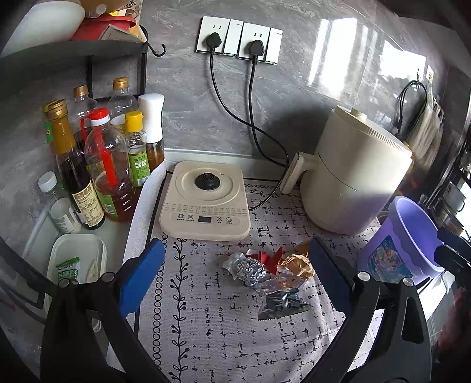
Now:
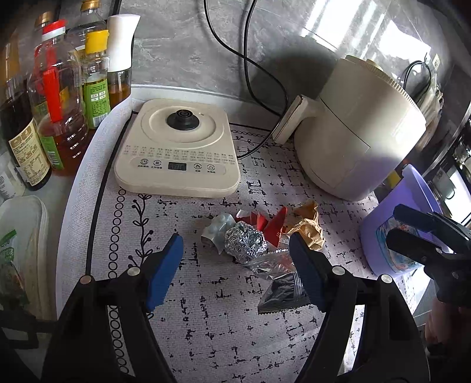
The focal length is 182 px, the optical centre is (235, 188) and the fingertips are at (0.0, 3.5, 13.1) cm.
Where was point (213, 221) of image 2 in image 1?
[230, 257]
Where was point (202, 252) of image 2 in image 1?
[222, 278]
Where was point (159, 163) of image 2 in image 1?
[191, 217]
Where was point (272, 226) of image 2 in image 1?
[272, 260]
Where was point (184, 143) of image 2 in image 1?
[209, 201]
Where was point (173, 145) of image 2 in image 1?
[201, 203]
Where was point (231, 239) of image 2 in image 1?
[241, 269]
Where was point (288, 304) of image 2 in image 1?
[279, 313]
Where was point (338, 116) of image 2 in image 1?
[328, 168]
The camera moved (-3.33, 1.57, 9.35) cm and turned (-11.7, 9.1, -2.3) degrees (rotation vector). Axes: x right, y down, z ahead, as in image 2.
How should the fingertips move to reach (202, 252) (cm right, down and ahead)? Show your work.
In image 1: (222, 278)
Lens distortion: too large to triangulate
Depth by eye: about 19.3 cm
Right of the camera: about -3.7 cm
Down from the camera: about 7.2 cm
From the fingertips = (right, down, depth) - fingertips = (-3.7, 7.2, 19.3) - (0.0, 3.5, 13.1) = (-3.7, 3.7, 6.2) cm
Between the fingers? no
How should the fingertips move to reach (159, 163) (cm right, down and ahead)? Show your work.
In image 1: (191, 217)
Lens distortion: too large to triangulate
Depth by eye: about 21.6 cm
Right of the camera: about -9.7 cm
Down from the camera: about -3.2 cm
From the fingertips = (right, down, depth) - fingertips = (-9.7, -3.2, 21.6) - (0.0, 3.5, 13.1) = (-9.7, -6.7, 8.5) cm
Between the fingers? no
